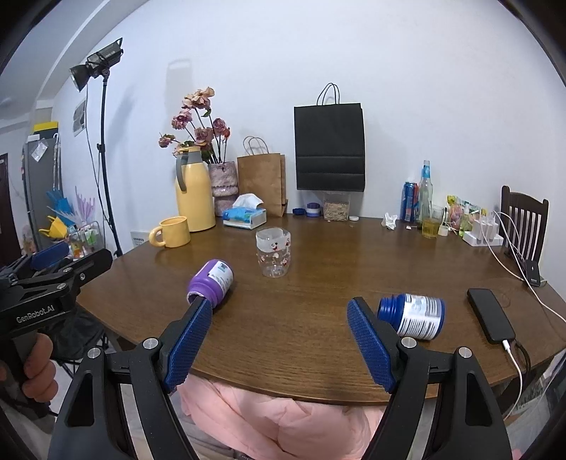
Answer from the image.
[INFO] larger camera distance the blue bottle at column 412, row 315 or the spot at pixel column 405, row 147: spot at pixel column 405, row 147
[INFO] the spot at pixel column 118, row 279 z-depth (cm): 44
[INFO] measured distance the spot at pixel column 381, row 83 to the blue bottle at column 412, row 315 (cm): 88
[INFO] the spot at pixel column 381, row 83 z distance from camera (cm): 65
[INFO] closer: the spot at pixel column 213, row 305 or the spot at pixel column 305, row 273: spot at pixel column 213, row 305
